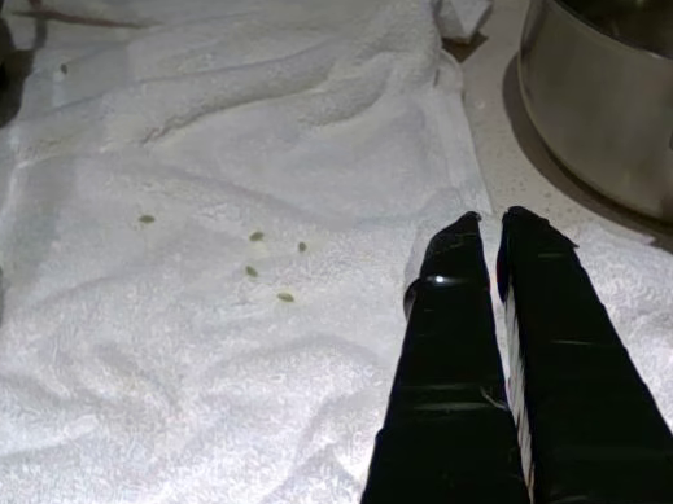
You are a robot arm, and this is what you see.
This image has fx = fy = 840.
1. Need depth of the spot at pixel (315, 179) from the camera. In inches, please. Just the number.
19.4
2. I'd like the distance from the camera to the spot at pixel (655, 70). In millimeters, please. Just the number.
397
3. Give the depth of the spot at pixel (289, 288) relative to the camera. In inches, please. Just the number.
16.8
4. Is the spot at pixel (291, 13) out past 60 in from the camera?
No
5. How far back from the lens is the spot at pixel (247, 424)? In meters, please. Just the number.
0.370
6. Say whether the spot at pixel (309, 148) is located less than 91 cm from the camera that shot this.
Yes
